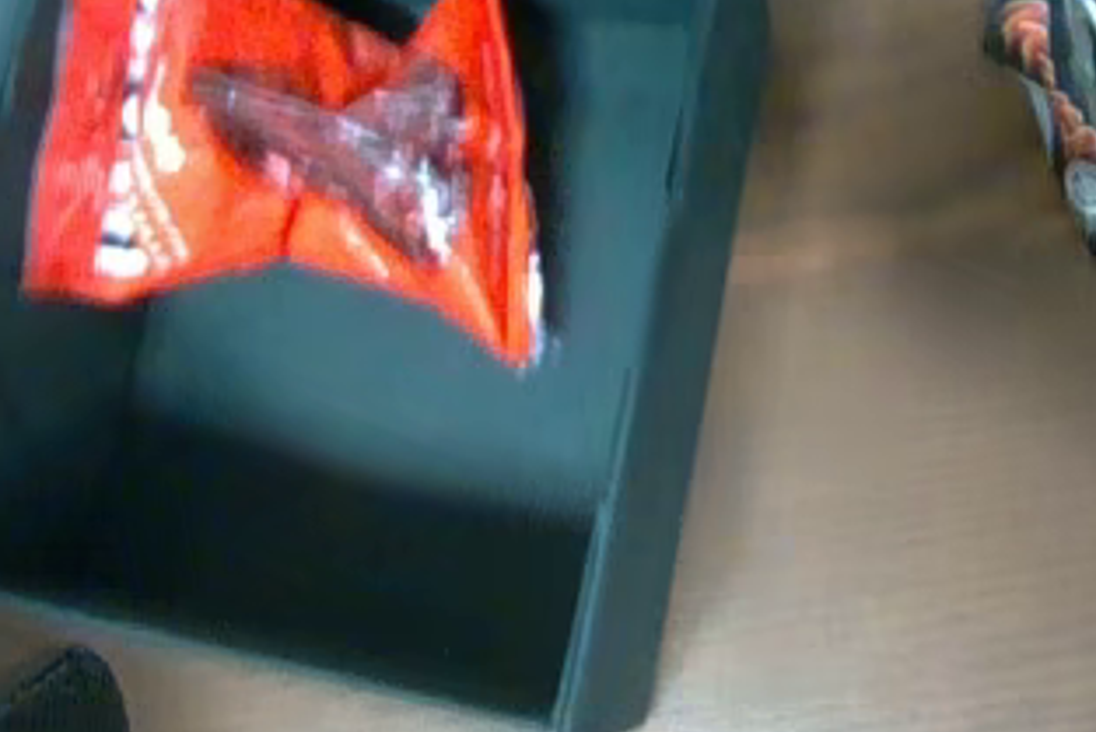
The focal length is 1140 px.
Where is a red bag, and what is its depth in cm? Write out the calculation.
Location: (267, 134)
Edges: (56, 83), (523, 153)
Span in the image = sqrt((523 - 56)^2 + (153 - 83)^2) = 472 px
Physical span: about 12.5 cm
Depth = focal length * physical span / span in the image = 1140 * 12.5 / 472 = 30.2 cm
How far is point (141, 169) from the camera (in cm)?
30.2
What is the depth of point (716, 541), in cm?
30.4
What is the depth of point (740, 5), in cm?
28.2
